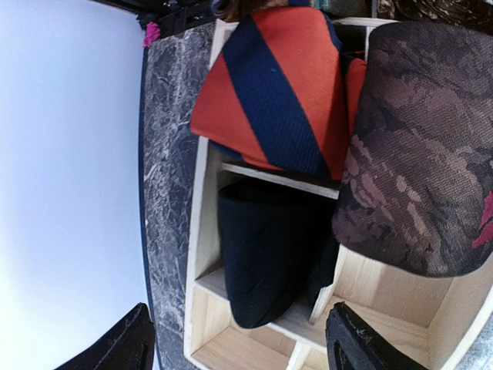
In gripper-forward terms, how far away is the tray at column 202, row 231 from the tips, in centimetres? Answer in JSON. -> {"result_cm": 6.2}
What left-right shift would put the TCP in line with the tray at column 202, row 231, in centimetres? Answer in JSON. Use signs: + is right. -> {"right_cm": -2.2}
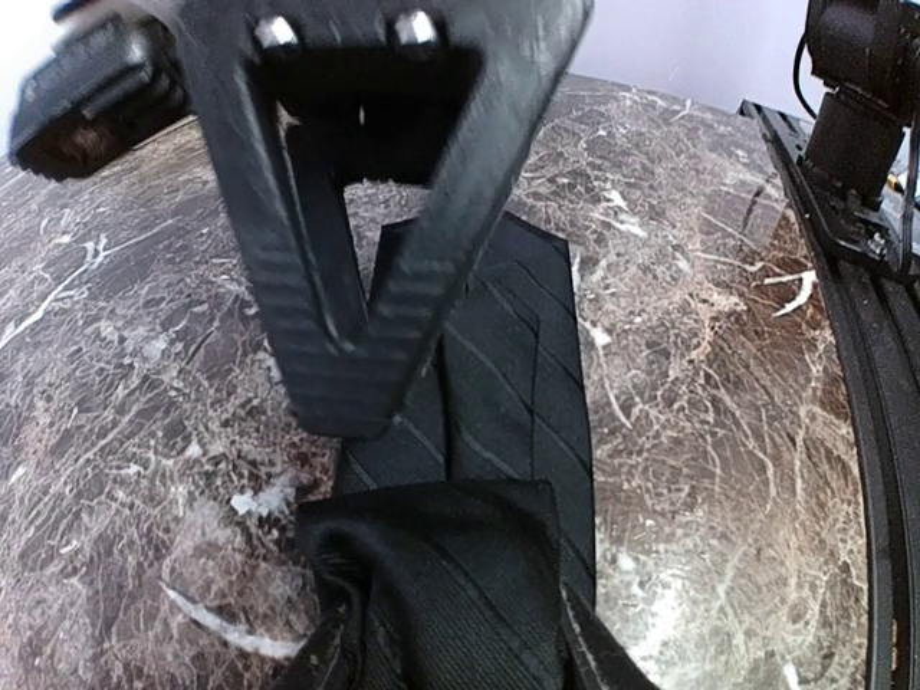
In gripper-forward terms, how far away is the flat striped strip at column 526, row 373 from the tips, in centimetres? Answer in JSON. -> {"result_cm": 6.6}
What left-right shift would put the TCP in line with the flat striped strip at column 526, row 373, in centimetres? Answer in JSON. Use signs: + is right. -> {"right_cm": 2.0}
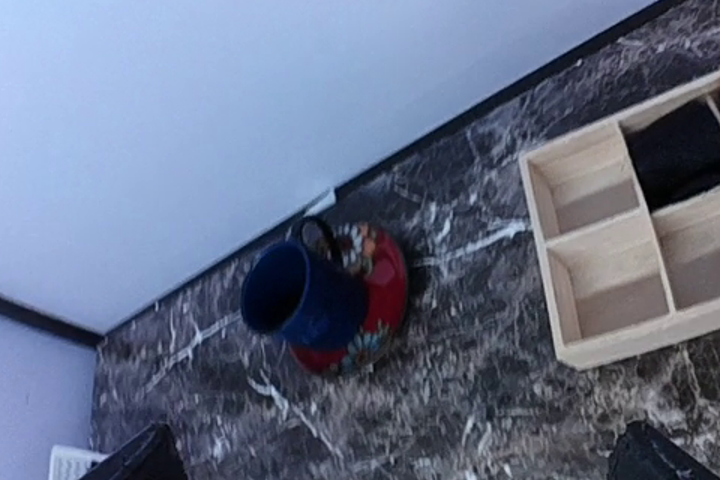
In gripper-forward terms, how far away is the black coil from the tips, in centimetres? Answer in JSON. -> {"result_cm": 22.9}
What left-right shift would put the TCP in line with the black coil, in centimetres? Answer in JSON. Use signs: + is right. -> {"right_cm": 18.9}
